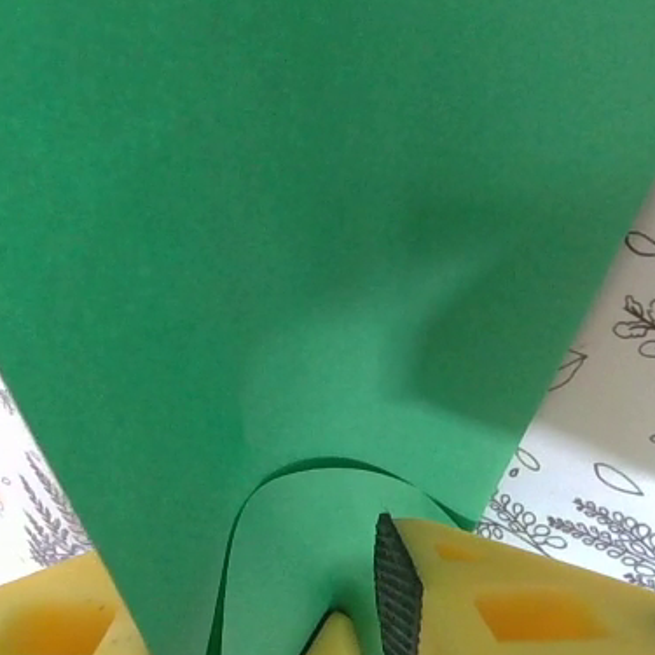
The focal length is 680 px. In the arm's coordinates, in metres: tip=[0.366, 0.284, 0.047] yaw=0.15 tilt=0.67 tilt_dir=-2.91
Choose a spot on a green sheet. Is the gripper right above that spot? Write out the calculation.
Green sheet: at (285, 158)
Where the gripper would land: (296, 549)
Error right in the picture ~ -0.003 m
Error up in the picture ~ 0.053 m
Picture right, in the arm's axes = (cos(yaw), sin(yaw)) = (cos(0.15), sin(0.15)) = (0.989, 0.149)
Picture up, in the arm's axes = (-sin(yaw), cos(yaw)) = (-0.149, 0.989)
Move = error right * picture right + error up * picture up = -0.003 * (0.989, 0.149) + 0.053 * (-0.149, 0.989) = (-0.011, 0.052) m
Goal = tip + move = (0.366, 0.284) + (-0.011, 0.052) = (0.355, 0.336) m
Length of the move = sqrt((-0.011)**2 + 0.052**2) = 0.053 m
Lined up (within 0.02 m)? 0.053 >= 0.02, so no
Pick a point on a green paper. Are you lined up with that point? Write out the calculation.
Green paper: at (304, 538)
Where the gripper would land: (296, 549)
Error right in the picture ~ -0.002 m
Error up in the picture ~ -0.005 m
Picture right, in the arm's axes = (cos(yaw), sin(yaw)) = (cos(0.15), sin(0.15)) = (0.989, 0.149)
Picture up, in the arm's axes = (-sin(yaw), cos(yaw)) = (-0.149, 0.989)
Move = error right * picture right + error up * picture up = -0.002 * (0.989, 0.149) + (-0.005) * (-0.149, 0.989) = (-0.001, -0.005) m
Goal = tip + move = (0.366, 0.284) + (-0.001, -0.005) = (0.365, 0.279) m
Length of the move = sqrt((-0.001)**2 + (-0.005)**2) = 0.005 m
Lined up (within 0.02 m)? 0.005 < 0.02, so yes
